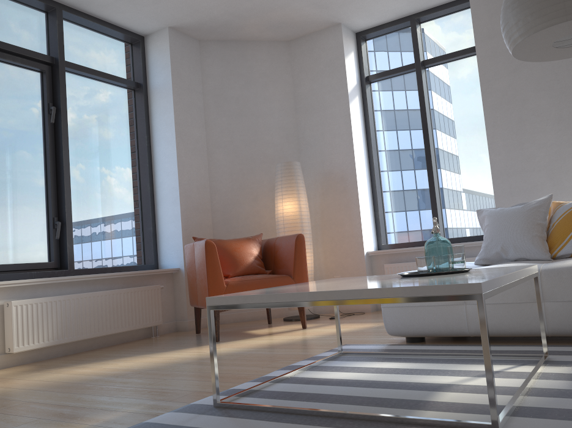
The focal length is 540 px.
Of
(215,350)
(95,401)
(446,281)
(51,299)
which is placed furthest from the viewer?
(51,299)

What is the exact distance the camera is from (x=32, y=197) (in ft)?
14.7

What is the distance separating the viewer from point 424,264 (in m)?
2.36

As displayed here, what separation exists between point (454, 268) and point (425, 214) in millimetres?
3220

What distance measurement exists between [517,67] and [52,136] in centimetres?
405

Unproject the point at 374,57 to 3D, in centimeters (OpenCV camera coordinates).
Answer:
(97, -172, 593)

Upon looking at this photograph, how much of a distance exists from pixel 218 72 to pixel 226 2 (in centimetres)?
91

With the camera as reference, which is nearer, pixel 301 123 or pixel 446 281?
pixel 446 281

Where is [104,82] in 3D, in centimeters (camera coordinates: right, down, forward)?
(-175, -127, 524)

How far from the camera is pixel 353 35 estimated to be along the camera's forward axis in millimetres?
5865

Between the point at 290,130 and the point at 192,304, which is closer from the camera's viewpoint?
the point at 192,304

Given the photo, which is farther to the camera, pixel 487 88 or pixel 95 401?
pixel 487 88

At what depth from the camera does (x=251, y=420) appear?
1927mm

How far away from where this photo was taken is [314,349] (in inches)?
135

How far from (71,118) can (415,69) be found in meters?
3.42

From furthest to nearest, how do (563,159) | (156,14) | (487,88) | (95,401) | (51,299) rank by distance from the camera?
(156,14) → (487,88) → (563,159) → (51,299) → (95,401)

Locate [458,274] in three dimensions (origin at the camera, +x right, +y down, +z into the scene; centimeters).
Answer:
(72, 25, 225)

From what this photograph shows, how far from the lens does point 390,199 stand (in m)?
5.78

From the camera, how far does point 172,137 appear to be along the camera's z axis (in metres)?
5.32

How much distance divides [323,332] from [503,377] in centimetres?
207

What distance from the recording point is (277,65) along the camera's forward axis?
234 inches

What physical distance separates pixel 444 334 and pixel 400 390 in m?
1.10

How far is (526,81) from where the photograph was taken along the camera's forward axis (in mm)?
4637
